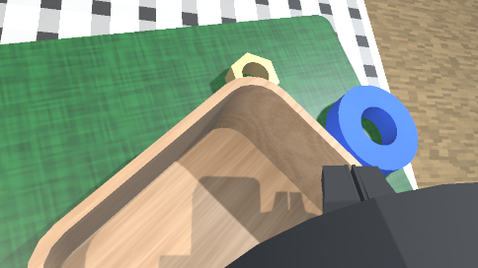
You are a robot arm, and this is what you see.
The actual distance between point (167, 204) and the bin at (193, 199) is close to 1.5 centimeters.
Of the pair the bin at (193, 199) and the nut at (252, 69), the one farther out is the nut.
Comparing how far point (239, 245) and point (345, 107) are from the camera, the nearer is point (239, 245).
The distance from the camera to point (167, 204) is 23.8 centimeters.
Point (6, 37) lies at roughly 25.1 centimeters from the camera.
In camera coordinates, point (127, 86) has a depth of 26.2 centimeters.
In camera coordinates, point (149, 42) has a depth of 28.0 centimeters.
